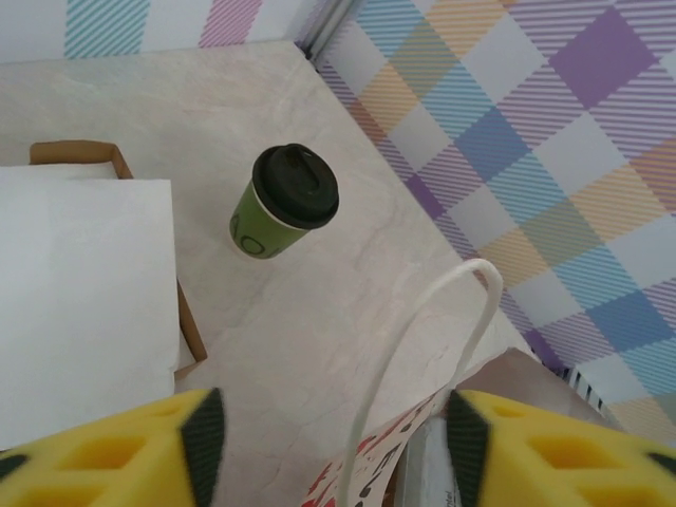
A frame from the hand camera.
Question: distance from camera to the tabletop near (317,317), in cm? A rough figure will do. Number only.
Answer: 47

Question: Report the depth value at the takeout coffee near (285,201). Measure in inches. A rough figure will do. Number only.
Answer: 14

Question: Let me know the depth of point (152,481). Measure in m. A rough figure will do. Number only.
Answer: 0.06

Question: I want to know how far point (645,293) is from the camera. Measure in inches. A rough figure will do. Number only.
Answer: 24

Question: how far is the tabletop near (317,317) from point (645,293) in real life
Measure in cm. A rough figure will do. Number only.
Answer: 50

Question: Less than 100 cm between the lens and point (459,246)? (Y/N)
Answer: Y.

